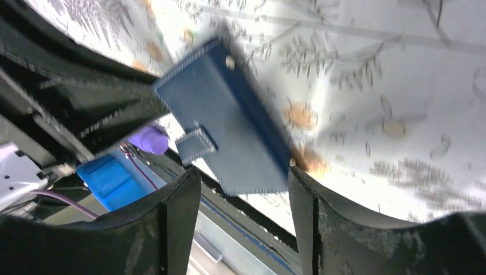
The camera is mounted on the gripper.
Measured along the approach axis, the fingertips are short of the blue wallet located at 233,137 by 2.3 cm.
